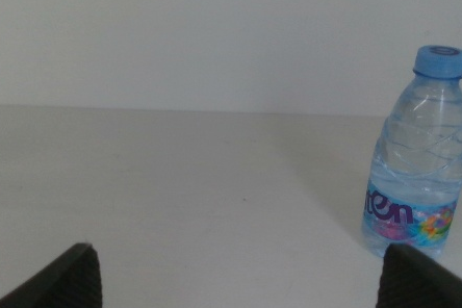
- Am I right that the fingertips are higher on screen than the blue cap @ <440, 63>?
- No.
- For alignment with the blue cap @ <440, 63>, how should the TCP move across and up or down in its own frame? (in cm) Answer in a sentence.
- That's 13.6 centimetres right and 1.7 centimetres up.
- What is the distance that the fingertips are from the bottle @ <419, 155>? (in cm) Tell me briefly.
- roughly 24.8 centimetres
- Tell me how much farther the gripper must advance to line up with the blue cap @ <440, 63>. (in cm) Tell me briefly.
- Close to 20.4 centimetres.
